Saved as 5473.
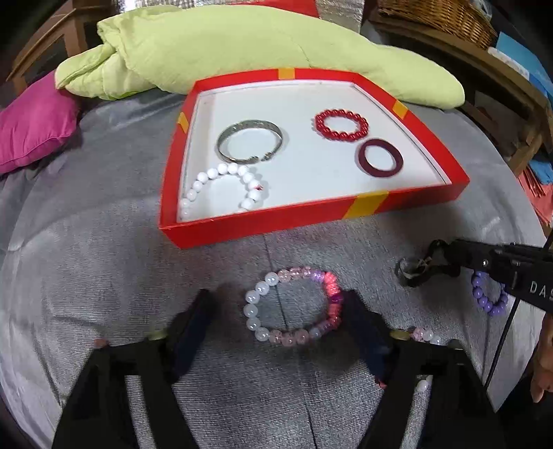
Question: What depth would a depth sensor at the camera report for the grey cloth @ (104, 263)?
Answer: 12.8 cm

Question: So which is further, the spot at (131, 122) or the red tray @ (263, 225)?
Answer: the spot at (131, 122)

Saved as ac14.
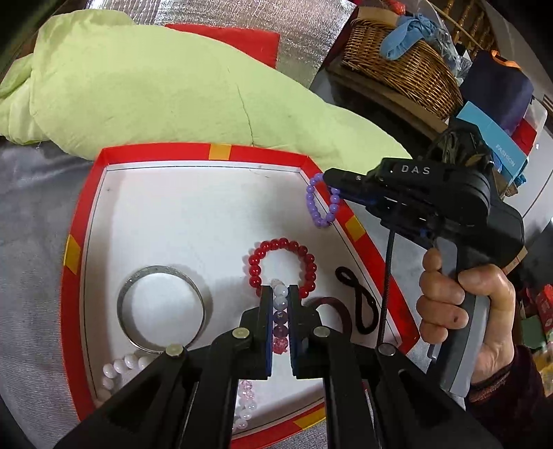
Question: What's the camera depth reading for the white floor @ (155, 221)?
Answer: 16.2 cm

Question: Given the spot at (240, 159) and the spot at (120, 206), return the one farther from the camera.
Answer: the spot at (240, 159)

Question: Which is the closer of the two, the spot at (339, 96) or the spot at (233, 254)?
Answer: the spot at (233, 254)

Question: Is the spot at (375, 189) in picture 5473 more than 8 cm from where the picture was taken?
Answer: yep

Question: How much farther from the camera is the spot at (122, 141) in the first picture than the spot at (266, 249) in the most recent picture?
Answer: 4.7 cm

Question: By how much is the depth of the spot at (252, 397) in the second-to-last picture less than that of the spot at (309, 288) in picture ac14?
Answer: 7.9 cm

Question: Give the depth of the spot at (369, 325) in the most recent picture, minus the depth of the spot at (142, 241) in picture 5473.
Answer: 3.1 cm

